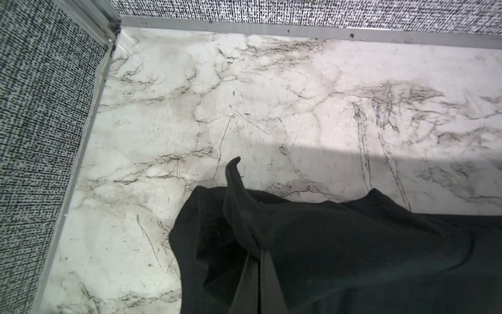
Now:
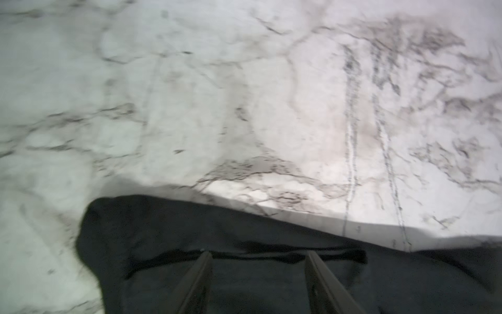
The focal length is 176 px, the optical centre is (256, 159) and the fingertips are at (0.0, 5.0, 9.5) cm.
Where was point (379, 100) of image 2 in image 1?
[383, 137]
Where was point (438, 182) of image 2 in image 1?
[445, 198]
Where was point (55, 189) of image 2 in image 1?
[159, 204]
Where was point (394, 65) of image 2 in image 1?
[391, 112]
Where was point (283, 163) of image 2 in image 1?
[314, 184]
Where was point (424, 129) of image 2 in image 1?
[424, 156]
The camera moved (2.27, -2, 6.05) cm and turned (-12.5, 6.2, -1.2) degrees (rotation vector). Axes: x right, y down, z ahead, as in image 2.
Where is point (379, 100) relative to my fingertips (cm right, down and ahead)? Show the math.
Same point in image 1: (383, 137)
Lens distortion: small
Without the rotation = (383, 137) rotated by (12.5, -6.2, 1.2) degrees = (362, 102)
Disparity in x = 362 - 379 = -17 px
Pixels from centre = 362 - 256 = 106 px
Depth = (focal length * move right - pixels from centre * move ahead) / disparity = (176 * 2.27 - 106 * 6.05) / (-17) = (399.52 - 641.3) / (-17) = -241.78 / (-17) = 14.2 cm
Right of the camera: about 9.9 cm
Down from the camera: about -4.5 cm
From the fingertips = (right, down, depth) - fingertips = (9.9, -4.5, 14.2) - (0.0, 5.0, 9.5) = (9.9, -9.5, 4.7) cm
Is that point where the fingertips would close? no
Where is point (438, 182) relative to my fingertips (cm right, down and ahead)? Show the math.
Same point in image 1: (445, 198)
Lens distortion: small
Without the rotation = (445, 198) rotated by (12.5, -6.2, 1.2) degrees = (404, 160)
Disparity in x = 404 - 438 = -34 px
Pixels from centre = 404 - 256 = 148 px
Depth = (focal length * move right - pixels from centre * move ahead) / disparity = (176 * 2.27 - 148 * 6.05) / (-34) = (399.52 - 895.4) / (-34) = -495.88 / (-34) = 14.6 cm
Right of the camera = (x - centre x) * depth / focal length = (438 - 256) * 14.6 / 176 = 15.1 cm
Down from the camera = (y - centre y) * depth / focal length = (182 - 159) * 14.6 / 176 = 1.9 cm
From the fingertips = (right, down, depth) - fingertips = (15.1, 1.9, 14.6) - (0.0, 5.0, 9.5) = (15.1, -3.1, 5.1) cm
Is that point where the fingertips would close? no
